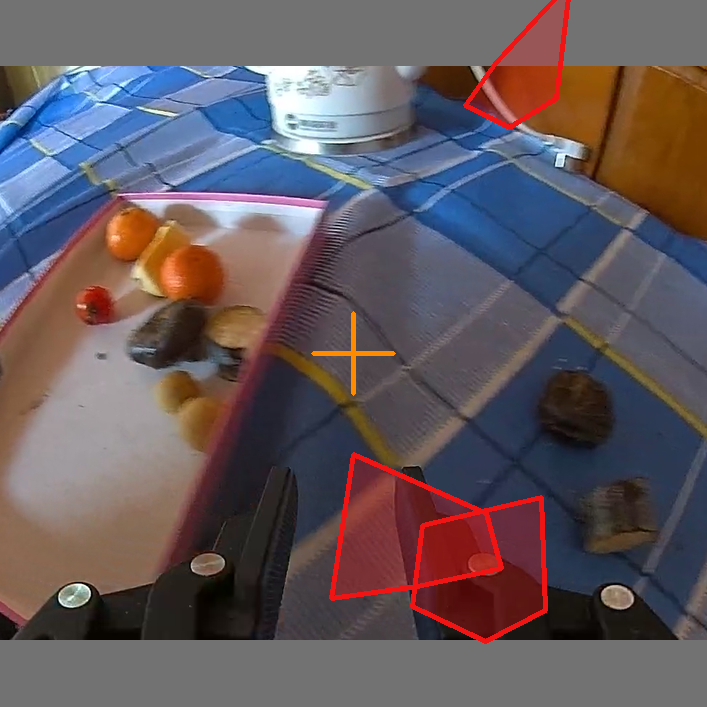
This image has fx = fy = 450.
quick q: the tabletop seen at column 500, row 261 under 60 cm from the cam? Yep.
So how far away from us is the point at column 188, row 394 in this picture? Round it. The depth is 21 cm.
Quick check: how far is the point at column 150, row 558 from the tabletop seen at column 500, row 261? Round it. Close to 28 cm.
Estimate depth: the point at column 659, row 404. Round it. Around 23 cm.
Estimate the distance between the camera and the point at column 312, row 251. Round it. That's 28 cm.
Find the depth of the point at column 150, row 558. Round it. Roughly 17 cm.
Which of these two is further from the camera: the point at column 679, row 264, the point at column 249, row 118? The point at column 249, row 118 is farther.
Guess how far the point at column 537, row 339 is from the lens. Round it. Maybe 26 cm.
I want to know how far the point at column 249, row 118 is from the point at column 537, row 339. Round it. I get 42 cm.
